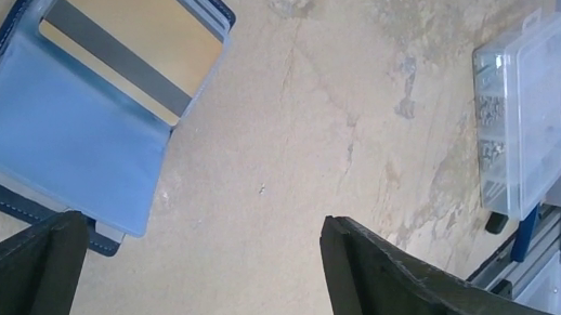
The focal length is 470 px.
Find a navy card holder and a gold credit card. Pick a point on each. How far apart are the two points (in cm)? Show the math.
Navy card holder: at (44, 117), depth ~ 21.3 cm
Gold credit card: at (129, 36), depth ~ 22.6 cm
Difference across the image ~ 5.4 cm
Depth difference = 22.6 - 21.3 = 1.3 cm
Total distance = sqrt(difference across the image**2 + depth difference**2) = sqrt(5.4**2 + 1.3**2) = 5.6 cm
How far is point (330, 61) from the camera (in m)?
0.346
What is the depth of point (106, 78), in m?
0.225
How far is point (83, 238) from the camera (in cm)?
15.0
